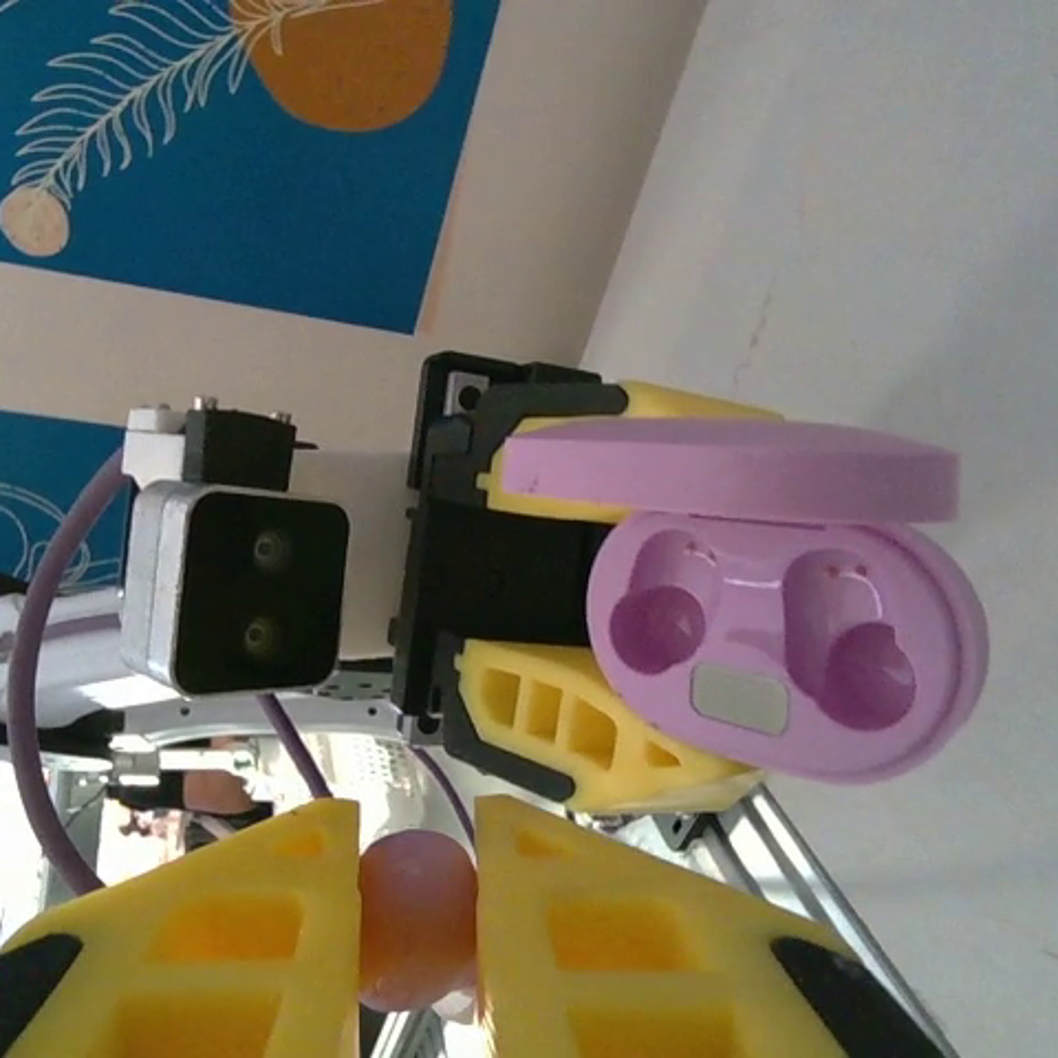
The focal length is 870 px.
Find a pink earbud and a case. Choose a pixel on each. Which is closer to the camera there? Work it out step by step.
Pink earbud: pixel (419, 915), depth ≈ 8.6 cm
Case: pixel (790, 640), depth ≈ 12.4 cm
Comparison: 8.6 < 12.4
Closer to the camera: pink earbud
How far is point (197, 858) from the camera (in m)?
0.075
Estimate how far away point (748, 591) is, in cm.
12.8
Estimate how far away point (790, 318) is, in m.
0.484
